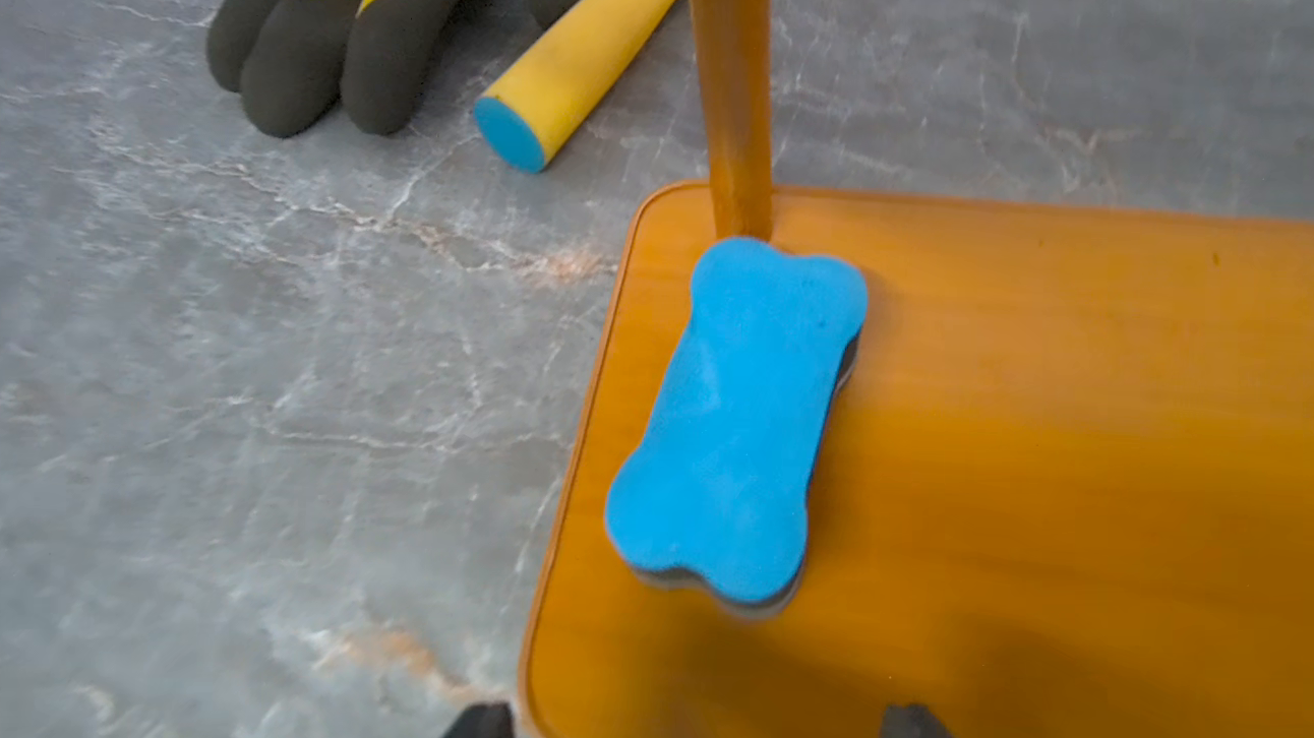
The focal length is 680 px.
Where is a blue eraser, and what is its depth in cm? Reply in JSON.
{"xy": [708, 493], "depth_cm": 12.5}
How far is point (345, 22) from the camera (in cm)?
22.0
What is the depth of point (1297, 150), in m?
0.19
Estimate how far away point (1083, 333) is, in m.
0.16
